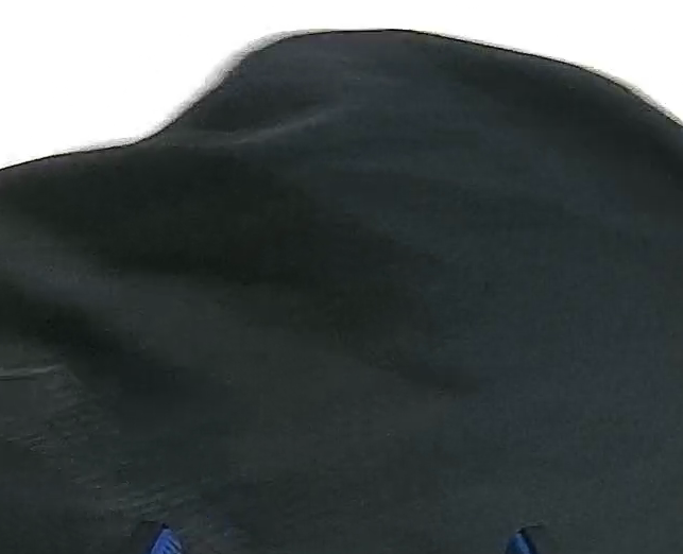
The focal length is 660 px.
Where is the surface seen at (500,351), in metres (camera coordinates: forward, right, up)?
(0.145, 0.036, -0.016)

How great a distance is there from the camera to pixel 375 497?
0.12m

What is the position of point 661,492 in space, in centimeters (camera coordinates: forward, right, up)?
(12.9, 7.2, -4.6)

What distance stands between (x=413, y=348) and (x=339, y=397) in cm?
2.0

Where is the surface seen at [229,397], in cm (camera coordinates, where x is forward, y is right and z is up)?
(13.6, -2.4, -2.5)

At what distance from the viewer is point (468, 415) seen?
137mm

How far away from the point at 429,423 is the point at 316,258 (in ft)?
0.15

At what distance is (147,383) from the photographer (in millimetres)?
136

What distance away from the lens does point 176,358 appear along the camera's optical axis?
0.14 meters

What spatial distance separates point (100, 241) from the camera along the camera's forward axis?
152mm

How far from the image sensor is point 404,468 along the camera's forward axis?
0.13 meters

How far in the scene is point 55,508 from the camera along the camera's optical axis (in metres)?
0.12

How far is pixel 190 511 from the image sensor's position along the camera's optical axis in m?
0.12

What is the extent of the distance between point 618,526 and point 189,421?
94 millimetres

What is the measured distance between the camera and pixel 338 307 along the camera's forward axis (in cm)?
14.7

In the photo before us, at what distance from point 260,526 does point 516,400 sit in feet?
0.20

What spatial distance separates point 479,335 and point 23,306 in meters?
0.11

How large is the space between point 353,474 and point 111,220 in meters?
0.08
